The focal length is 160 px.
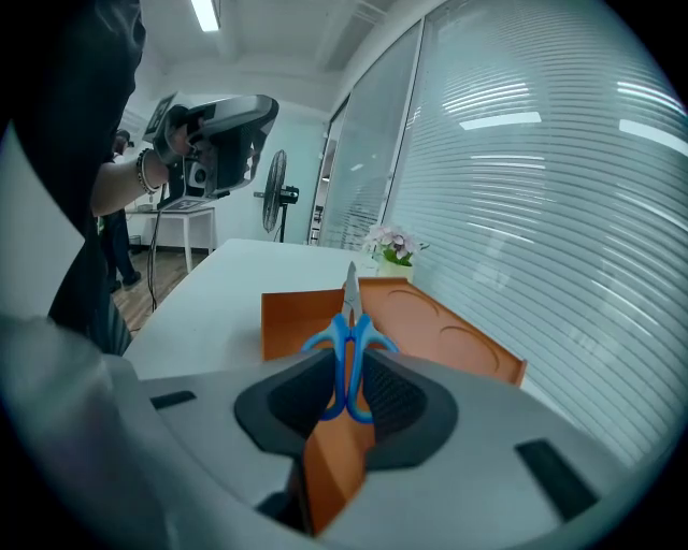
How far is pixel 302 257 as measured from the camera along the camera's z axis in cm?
53.1

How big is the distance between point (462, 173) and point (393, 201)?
1.006 feet

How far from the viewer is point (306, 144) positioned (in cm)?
183.6

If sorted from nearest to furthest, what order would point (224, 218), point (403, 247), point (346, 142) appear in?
1. point (403, 247)
2. point (346, 142)
3. point (224, 218)

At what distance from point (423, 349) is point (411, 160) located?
2.210ft

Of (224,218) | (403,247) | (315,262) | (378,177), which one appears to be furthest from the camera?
(224,218)

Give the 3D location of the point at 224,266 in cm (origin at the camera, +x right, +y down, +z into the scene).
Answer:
(-30.7, -1.0, 34.1)

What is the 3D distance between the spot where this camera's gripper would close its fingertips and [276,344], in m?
0.120

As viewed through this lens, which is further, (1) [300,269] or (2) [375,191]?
(2) [375,191]

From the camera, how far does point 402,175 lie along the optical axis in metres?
0.593

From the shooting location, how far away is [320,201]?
2256 mm

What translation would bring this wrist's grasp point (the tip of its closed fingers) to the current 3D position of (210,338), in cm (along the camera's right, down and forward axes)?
(-17.2, 3.5, 5.6)

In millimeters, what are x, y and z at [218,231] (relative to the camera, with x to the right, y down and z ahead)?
(-1947, -593, 2004)

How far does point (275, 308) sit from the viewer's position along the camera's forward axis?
0.199 m

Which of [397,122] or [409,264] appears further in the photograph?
[397,122]

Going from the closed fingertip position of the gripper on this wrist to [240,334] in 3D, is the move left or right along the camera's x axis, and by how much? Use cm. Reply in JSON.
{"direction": "left", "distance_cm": 14.0}

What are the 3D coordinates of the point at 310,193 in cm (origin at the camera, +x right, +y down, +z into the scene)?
(-56.1, -111.8, 217.7)

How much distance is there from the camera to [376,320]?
18.6 centimetres

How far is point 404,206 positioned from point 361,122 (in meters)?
0.838

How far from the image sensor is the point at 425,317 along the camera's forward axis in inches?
8.19

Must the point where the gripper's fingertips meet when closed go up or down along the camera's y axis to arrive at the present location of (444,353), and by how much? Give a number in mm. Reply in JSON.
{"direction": "down", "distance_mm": 38}

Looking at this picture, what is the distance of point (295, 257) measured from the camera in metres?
0.513

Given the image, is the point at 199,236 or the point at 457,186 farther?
the point at 199,236

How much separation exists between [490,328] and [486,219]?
266 mm

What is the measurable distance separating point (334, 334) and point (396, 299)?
0.505 ft

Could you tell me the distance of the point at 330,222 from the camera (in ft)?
4.556

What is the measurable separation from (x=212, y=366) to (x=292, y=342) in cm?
10.1
